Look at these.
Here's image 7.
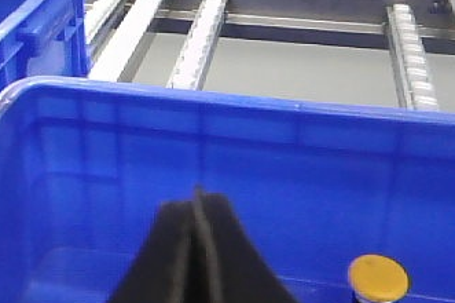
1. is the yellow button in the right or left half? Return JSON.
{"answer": "right"}
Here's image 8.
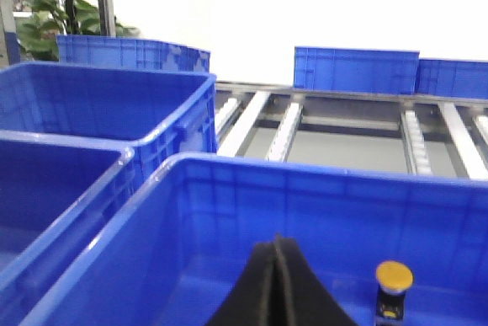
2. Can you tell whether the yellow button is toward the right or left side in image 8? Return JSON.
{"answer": "right"}
